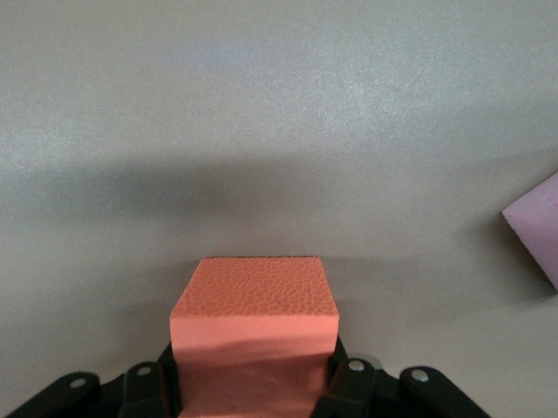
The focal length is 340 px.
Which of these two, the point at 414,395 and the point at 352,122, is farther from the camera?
the point at 352,122

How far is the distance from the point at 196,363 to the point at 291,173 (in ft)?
0.303

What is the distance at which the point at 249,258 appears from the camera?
171 millimetres

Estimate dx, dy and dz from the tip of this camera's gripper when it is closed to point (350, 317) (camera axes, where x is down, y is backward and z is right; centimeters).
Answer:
(-0.3, -1.6, 4.8)

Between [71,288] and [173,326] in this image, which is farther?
[71,288]

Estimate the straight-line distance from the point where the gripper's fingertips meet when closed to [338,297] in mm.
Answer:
46

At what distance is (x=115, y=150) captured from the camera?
16.2 centimetres

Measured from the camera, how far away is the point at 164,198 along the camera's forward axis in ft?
0.546

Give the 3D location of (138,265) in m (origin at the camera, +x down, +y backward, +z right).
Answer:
(0.028, -0.173, -0.073)

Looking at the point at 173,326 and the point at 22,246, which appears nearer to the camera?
the point at 173,326

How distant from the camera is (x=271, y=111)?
159mm

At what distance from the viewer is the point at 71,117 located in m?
0.159

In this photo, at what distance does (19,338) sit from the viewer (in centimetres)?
18.0

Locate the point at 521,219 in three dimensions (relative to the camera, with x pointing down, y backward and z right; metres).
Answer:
(0.004, -0.156, 0.113)

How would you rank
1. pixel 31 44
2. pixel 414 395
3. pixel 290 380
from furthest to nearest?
pixel 31 44 > pixel 290 380 > pixel 414 395

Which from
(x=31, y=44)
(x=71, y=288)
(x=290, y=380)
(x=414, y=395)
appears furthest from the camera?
(x=71, y=288)

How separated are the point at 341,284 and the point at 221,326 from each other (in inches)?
3.09

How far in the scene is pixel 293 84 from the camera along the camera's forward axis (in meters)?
0.157

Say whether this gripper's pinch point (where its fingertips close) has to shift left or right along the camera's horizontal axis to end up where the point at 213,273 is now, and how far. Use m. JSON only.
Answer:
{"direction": "left", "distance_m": 0.020}

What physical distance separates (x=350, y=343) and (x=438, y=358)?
0.165 ft

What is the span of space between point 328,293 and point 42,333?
6.18 inches

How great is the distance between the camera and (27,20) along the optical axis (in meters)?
0.150

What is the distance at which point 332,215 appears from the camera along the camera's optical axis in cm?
16.9

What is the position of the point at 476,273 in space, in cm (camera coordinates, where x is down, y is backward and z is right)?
(3.3, -17.6, 10.3)

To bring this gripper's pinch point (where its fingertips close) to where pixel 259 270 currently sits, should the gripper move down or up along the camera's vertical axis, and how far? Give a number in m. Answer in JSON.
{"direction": "up", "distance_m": 0.032}

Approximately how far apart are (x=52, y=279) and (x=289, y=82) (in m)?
0.156

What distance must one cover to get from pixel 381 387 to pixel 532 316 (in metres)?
0.126
